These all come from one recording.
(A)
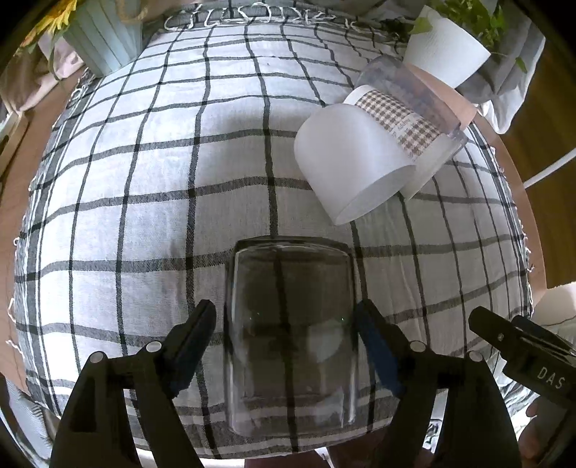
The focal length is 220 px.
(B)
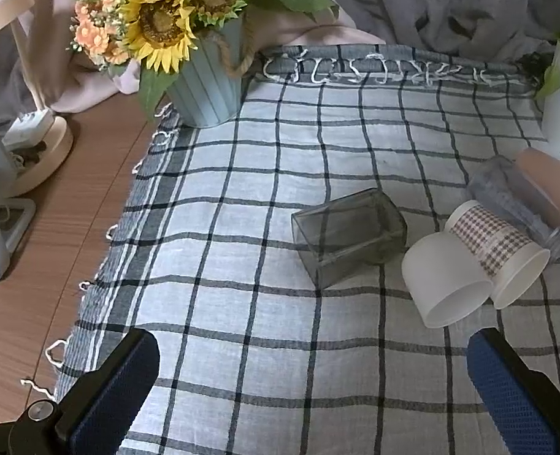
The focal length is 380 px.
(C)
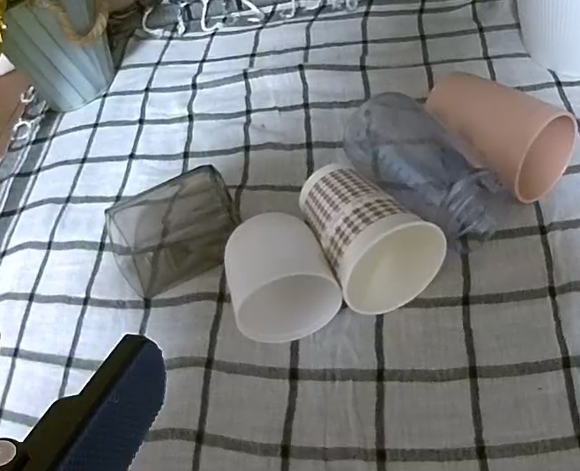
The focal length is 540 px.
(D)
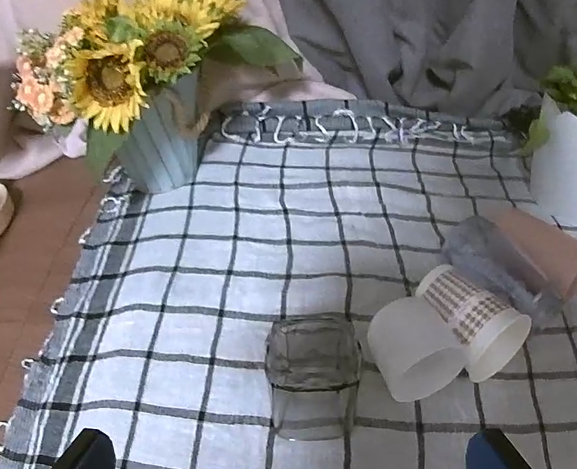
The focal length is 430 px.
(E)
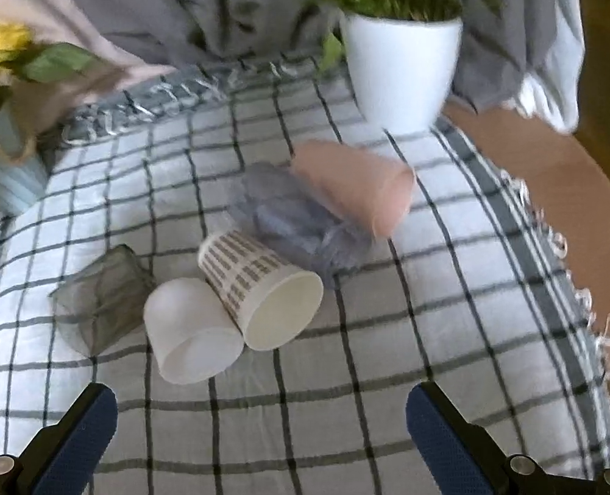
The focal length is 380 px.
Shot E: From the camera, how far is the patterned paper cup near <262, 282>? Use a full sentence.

The patterned paper cup near <262, 282> has a depth from the camera of 0.257 metres.

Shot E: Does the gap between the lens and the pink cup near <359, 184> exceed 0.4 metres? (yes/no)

no

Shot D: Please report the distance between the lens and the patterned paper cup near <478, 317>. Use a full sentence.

Seen from the camera, the patterned paper cup near <478, 317> lies at a depth of 0.312 metres.

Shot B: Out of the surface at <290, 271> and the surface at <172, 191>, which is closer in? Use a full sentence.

Looking at the surface at <290, 271> and the surface at <172, 191>, the camera sits closer to the surface at <290, 271>.

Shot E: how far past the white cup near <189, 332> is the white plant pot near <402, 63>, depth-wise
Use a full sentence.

Compared with the white cup near <189, 332>, the white plant pot near <402, 63> is farther from the lens by 0.111 metres.

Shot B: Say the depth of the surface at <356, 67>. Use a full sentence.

In camera coordinates, the surface at <356, 67> has a depth of 0.551 metres.

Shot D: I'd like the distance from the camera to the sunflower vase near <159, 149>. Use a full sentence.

The distance from the camera to the sunflower vase near <159, 149> comes out to 0.506 metres.

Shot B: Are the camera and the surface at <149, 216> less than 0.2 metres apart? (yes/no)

no

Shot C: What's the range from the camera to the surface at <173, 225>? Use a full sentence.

Judging by eye, the surface at <173, 225> is 0.424 metres from the camera.

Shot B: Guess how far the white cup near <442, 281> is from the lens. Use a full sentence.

The white cup near <442, 281> appears at a camera distance of 0.271 metres.

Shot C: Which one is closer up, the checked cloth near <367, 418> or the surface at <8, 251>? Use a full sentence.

Checking the checked cloth near <367, 418> against the surface at <8, 251>, the one with less depth is the checked cloth near <367, 418>.

